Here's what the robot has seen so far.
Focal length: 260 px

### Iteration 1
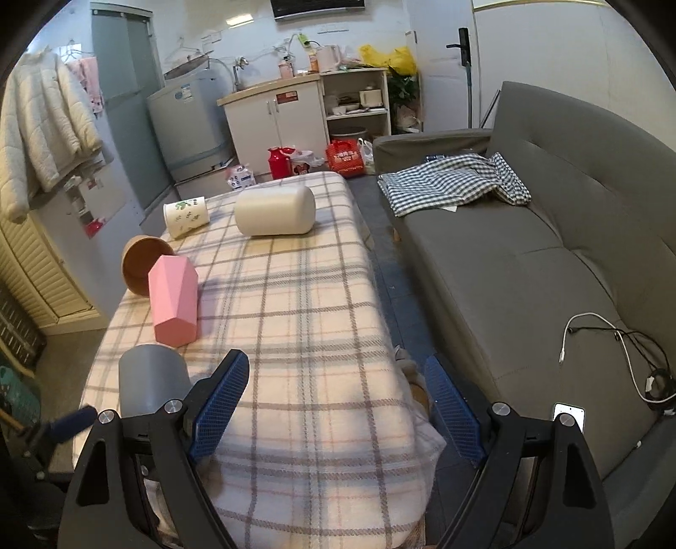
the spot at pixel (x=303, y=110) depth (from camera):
1.541m
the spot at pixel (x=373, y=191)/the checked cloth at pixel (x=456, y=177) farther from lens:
the spot at pixel (x=373, y=191)
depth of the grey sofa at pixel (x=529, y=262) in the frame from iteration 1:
0.536m

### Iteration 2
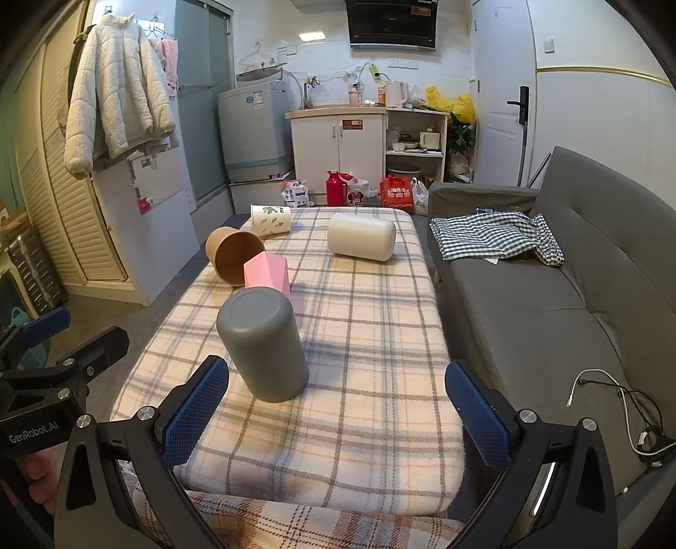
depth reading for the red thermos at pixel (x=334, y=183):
1.640m
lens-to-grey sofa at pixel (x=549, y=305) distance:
0.591m
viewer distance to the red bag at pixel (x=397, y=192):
1.787m
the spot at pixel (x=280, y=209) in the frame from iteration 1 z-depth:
0.324m
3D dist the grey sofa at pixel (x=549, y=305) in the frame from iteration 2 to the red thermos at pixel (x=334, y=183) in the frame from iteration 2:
1.439m
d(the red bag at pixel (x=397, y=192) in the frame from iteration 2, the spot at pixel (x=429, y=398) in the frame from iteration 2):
1.770m
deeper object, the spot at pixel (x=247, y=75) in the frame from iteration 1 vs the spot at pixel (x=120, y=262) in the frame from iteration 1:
the spot at pixel (x=247, y=75) in the frame from iteration 1
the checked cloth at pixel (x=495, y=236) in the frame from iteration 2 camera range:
0.826m
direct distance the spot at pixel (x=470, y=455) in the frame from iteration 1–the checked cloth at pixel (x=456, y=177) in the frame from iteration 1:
0.908m
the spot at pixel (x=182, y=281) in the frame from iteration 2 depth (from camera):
1.324m
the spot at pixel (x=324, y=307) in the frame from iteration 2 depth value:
0.353m
